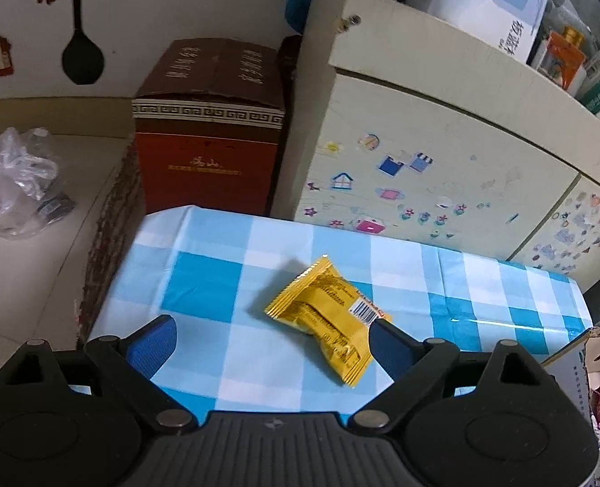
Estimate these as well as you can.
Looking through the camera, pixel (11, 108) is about 61.6 centimetres away.
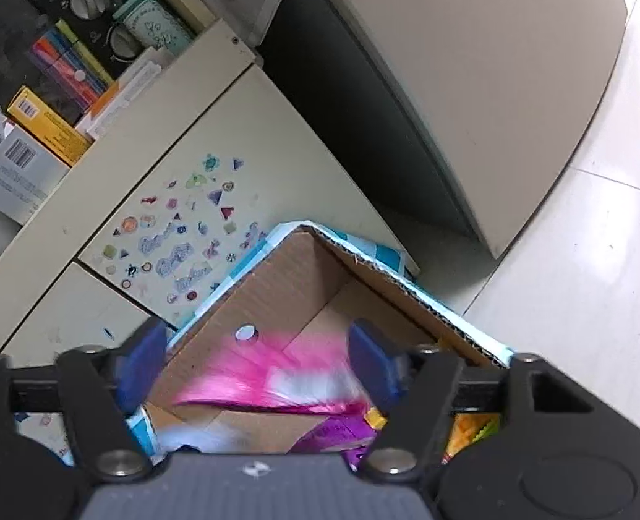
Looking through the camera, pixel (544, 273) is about 57.7 centimetres away.
